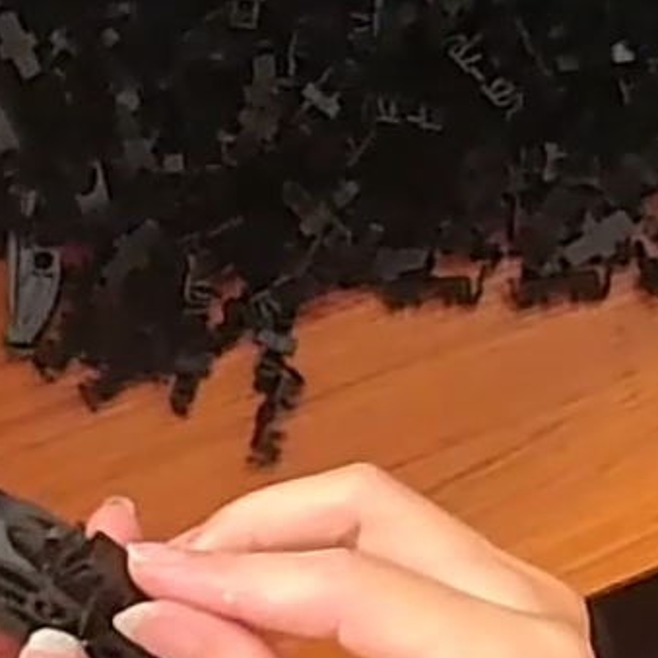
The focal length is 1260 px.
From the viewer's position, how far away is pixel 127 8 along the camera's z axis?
17.05 inches

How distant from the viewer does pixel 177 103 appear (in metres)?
0.432

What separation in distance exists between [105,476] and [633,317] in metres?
0.191

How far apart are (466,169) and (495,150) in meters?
0.012

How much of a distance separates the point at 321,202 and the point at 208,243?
0.042m

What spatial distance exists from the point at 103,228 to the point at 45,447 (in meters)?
0.079

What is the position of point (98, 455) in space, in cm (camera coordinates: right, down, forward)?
(-7.9, 4.3, 43.2)

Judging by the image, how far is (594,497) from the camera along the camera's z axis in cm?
43.4

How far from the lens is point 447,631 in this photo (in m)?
0.235

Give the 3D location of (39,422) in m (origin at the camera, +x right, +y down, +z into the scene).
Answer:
(-0.100, 0.032, 0.435)

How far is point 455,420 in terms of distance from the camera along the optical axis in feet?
1.451

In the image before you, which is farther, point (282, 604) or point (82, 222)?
point (82, 222)

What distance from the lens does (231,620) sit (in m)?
0.242

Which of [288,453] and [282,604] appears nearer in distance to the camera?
[282,604]

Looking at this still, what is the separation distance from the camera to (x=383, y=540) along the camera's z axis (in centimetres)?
25.6

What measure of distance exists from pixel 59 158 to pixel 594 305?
0.196 m

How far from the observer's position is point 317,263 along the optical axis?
1.428 ft

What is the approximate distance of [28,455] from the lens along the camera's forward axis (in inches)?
16.96

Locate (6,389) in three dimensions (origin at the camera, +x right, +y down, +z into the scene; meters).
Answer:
(-0.112, 0.021, 0.437)

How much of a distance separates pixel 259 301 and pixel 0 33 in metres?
0.136
